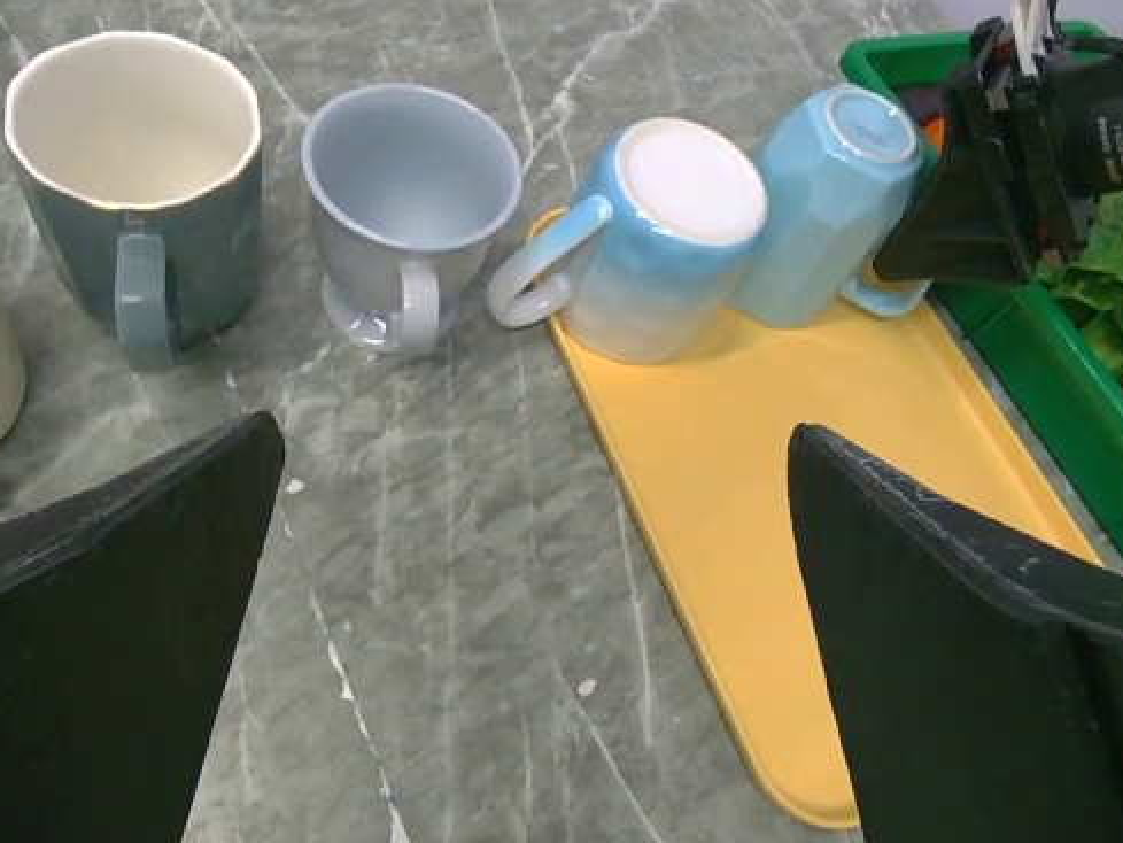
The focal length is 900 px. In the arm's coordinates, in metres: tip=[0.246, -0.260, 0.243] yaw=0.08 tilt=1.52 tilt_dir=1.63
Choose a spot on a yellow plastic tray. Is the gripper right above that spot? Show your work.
Yellow plastic tray: at (694, 430)
Going straight down, the gripper lands at: (368, 737)
Gap right in the picture: about 0.133 m
Gap up in the picture: about 0.146 m
Picture right, in the arm's axes = (cos(yaw), sin(yaw)) = (cos(0.08), sin(0.08)) = (0.997, 0.080)
Picture up, in the arm's axes = (-sin(yaw), cos(yaw)) = (-0.080, 0.997)
Move = gap right * picture right + gap up * picture up = 0.133 * (0.997, 0.080) + 0.146 * (-0.080, 0.997) = (0.121, 0.156) m
New position = tip + move = (0.246, -0.260) + (0.121, 0.156) = (0.367, -0.104) m
Distance to move = sqrt(0.121^2 + 0.156^2) = 0.197 m
Lined up (within 0.02 m)? 0.197 >= 0.02, so no
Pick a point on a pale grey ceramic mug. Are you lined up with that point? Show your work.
Pale grey ceramic mug: at (414, 178)
Going straight down, the gripper lands at: (368, 737)
Gap right in the picture: about -0.019 m, ignoring height (the point only appears right of the landing spot because of the viewpoint)
Gap up in the picture: about 0.211 m
Picture right, in the arm's axes = (cos(yaw), sin(yaw)) = (cos(0.08), sin(0.08)) = (0.997, 0.080)
Picture up, in the arm's axes = (-sin(yaw), cos(yaw)) = (-0.080, 0.997)
Move = gap right * picture right + gap up * picture up = -0.019 * (0.997, 0.080) + 0.211 * (-0.080, 0.997) = (-0.036, 0.209) m
New position = tip + move = (0.246, -0.260) + (-0.036, 0.209) = (0.210, -0.051) m
Distance to move = sqrt((-0.036)^2 + 0.209^2) = 0.212 m
Lined up (within 0.02 m)? 0.212 >= 0.02, so no
